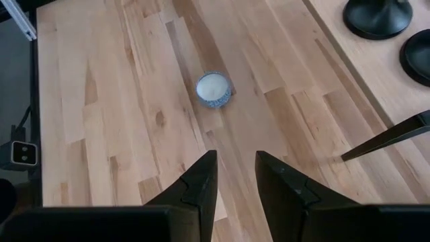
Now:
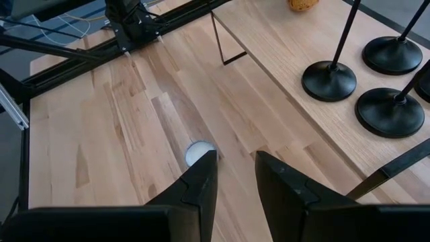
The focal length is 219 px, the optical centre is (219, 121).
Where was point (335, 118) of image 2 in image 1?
[373, 59]
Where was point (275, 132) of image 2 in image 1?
[295, 75]
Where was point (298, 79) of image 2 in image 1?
[339, 7]
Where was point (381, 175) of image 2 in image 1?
[415, 122]
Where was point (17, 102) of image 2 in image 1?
[24, 10]
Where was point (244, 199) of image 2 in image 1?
[251, 138]
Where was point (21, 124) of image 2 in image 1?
[28, 33]
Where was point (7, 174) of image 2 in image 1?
[19, 83]
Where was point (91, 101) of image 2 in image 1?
[100, 17]
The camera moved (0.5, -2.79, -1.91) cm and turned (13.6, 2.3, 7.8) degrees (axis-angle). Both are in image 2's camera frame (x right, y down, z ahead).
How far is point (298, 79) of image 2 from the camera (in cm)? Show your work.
Same point in image 1: (339, 7)
Lens distortion: small
Corrected for the turn = (339, 7) rotated by (-13.6, -2.3, -7.8) degrees = (306, 56)
Parallax in y = 56 - 79 = -23 px
Pixels from centre = 56 - 121 = -65 px
Depth = (focal length × move down - pixels from centre × move ahead) / parallax = (219 × (-2.79) - (-65) × (-1.91)) / (-23) = (-611.01 - 124.15) / (-23) = -735.16 / (-23) = 32.0 cm
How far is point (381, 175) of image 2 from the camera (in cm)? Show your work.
Same point in image 1: (415, 122)
Lens distortion: small
Corrected for the turn = (415, 122) rotated by (-13.6, -2.3, -7.8) degrees = (404, 148)
Parallax in y = 148 - 175 = -27 px
Pixels from centre = 148 - 121 = 27 px
Depth = (focal length × move down - pixels from centre × move ahead) / parallax = (219 × (-2.79) - 27 × (-1.91)) / (-27) = (-611.01 - (-51.57)) / (-27) = -559.44 / (-27) = 20.7 cm
